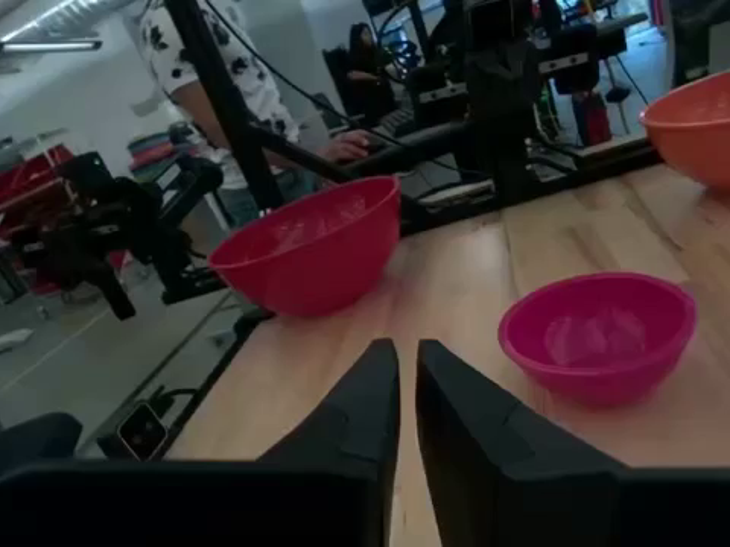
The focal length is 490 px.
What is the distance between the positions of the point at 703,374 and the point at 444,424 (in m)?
0.30

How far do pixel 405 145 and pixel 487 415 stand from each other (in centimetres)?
113.5

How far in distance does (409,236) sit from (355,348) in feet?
1.00

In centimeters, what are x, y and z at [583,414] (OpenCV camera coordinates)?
(13.6, 8.8, 30.9)

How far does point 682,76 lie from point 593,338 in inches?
108.34

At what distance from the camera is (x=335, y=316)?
583 millimetres

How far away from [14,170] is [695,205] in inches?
221.00

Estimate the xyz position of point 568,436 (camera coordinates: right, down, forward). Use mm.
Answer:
(27, 22, 65)

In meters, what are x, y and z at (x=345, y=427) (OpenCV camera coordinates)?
(-0.003, 0.021, 0.066)

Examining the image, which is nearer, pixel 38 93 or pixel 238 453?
pixel 238 453

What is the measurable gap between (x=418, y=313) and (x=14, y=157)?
549.2 cm

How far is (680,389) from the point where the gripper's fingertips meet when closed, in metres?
0.27

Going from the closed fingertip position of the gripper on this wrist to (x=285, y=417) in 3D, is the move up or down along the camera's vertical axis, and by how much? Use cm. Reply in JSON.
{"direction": "down", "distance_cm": 10.7}

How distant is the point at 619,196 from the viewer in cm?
60.0

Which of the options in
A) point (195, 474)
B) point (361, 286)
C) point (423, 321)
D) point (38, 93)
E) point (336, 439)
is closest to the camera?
point (195, 474)

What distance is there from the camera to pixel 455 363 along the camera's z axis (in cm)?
9.1

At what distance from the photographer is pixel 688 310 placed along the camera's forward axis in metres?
0.28

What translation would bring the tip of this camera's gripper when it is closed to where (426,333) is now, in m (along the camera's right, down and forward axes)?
(0.050, 0.038, 0.363)

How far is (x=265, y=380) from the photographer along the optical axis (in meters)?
0.50

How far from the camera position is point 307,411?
424 mm

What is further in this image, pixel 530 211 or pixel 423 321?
pixel 530 211

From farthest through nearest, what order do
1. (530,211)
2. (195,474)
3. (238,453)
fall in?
(530,211) → (238,453) → (195,474)

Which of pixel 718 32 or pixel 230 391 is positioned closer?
pixel 230 391

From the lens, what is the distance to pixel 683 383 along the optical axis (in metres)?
0.30

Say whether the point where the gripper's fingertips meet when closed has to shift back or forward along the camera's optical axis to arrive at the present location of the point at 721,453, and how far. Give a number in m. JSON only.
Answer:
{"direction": "forward", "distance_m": 0.142}

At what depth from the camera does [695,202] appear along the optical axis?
511 mm

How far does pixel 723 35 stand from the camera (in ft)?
7.47
